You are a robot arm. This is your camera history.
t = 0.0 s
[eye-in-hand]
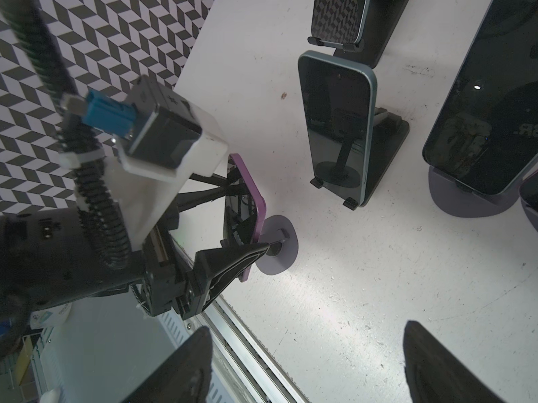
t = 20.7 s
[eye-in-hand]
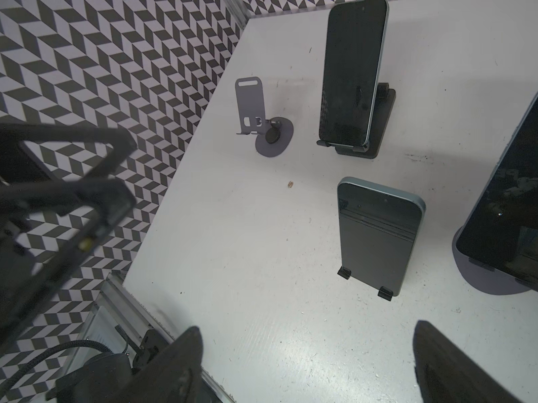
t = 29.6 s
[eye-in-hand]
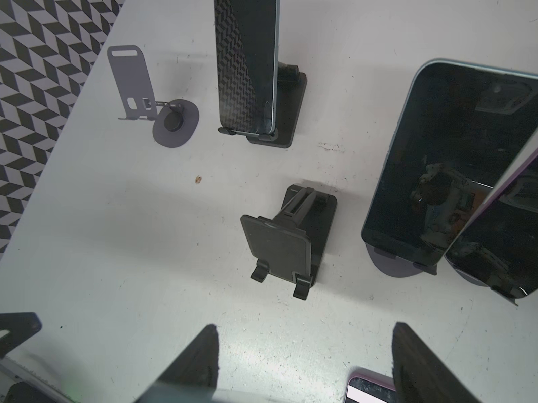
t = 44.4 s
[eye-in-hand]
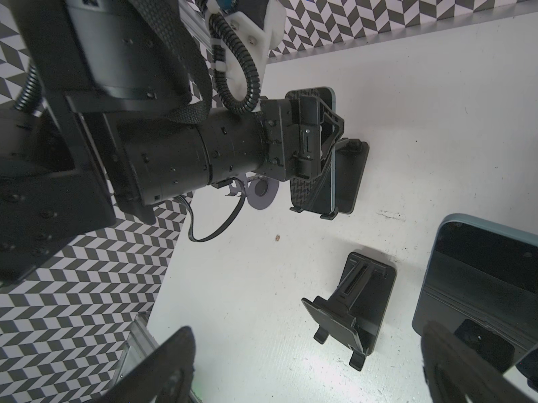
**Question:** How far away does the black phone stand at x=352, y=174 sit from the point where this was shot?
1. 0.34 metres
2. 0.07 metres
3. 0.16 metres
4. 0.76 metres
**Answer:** 1. 0.34 metres

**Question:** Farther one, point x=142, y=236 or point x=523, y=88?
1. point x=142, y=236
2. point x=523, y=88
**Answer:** 1. point x=142, y=236

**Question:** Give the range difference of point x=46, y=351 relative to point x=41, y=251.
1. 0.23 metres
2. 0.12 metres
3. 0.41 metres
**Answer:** 3. 0.41 metres

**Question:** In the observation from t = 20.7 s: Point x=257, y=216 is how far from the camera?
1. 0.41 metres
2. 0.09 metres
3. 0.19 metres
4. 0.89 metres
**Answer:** 1. 0.41 metres

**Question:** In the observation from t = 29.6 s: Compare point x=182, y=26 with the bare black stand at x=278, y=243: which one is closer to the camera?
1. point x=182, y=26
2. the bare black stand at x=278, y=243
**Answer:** 2. the bare black stand at x=278, y=243

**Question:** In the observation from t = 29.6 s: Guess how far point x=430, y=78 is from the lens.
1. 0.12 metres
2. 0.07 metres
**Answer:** 1. 0.12 metres

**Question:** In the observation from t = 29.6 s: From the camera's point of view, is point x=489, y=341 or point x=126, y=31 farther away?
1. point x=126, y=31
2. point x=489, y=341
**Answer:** 1. point x=126, y=31

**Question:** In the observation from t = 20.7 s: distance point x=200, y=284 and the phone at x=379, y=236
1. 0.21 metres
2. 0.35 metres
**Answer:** 2. 0.35 metres

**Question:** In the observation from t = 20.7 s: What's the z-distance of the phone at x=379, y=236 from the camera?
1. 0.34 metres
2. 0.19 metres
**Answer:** 2. 0.19 metres

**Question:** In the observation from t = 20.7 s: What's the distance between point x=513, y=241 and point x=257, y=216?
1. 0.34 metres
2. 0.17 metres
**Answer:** 1. 0.34 metres

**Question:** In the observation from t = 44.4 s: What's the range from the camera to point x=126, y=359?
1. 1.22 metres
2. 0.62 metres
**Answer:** 2. 0.62 metres

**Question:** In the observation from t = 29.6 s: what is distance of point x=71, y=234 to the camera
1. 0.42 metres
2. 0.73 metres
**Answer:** 1. 0.42 metres

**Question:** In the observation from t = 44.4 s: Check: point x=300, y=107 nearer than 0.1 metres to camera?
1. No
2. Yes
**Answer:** 1. No

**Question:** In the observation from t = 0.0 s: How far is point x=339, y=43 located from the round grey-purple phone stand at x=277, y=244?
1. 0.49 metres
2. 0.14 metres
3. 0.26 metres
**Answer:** 3. 0.26 metres

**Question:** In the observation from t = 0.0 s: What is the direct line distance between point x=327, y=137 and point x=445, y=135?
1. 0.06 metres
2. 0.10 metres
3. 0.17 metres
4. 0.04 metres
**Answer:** 2. 0.10 metres

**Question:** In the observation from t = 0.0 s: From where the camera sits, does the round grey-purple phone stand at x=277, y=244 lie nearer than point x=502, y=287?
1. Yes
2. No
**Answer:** 2. No

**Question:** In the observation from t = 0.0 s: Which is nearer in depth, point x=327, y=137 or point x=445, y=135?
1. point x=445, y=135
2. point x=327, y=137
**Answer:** 1. point x=445, y=135

